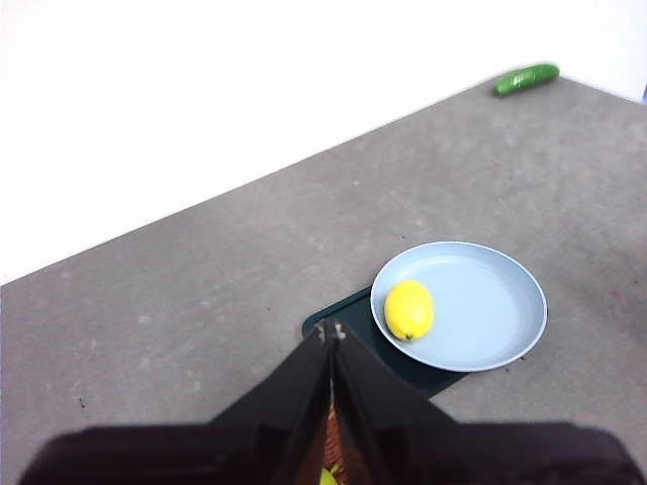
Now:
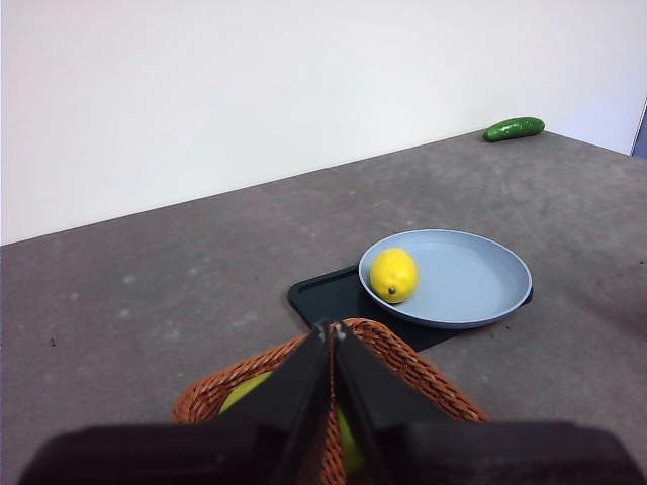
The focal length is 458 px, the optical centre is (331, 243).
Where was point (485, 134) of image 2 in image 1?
[496, 89]
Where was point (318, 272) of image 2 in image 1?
[330, 296]
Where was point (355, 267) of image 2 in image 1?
[367, 291]
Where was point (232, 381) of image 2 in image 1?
hidden
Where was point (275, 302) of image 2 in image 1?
[291, 340]
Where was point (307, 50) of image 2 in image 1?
[297, 30]
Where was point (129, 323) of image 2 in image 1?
[152, 376]
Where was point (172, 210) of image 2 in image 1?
[174, 222]
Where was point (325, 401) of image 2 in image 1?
on the gripper
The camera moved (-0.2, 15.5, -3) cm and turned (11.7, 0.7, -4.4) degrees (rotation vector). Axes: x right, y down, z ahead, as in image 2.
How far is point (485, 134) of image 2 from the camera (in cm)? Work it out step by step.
Same point in image 1: (496, 89)
Lens distortion: small
With the camera's turn undone = (496, 89) rotated by (-11.7, -0.7, 4.4) degrees = (490, 200)
Parallax in y = 200 - 134 = 66 px
Pixels from centre = 200 - 243 = -43 px
Depth = (focal length * move down - pixels from centre * move ahead) / parallax = (458 * 15.5 - (-43) * (-3)) / 66 = (7099 - 129) / 66 = 6970 / 66 = 105.6 cm
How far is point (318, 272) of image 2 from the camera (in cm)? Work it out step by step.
Same point in image 1: (330, 296)
Lens distortion: small
With the camera's turn undone = (330, 296) rotated by (-11.7, -0.7, 4.4) degrees = (316, 394)
Parallax in y = 394 - 272 = 122 px
Pixels from centre = 394 - 243 = 151 px
Depth = (focal length * move down - pixels from centre * move ahead) / parallax = (458 * 15.5 - 151 * (-3)) / 122 = (7099 - (-453)) / 122 = 7552 / 122 = 61.9 cm
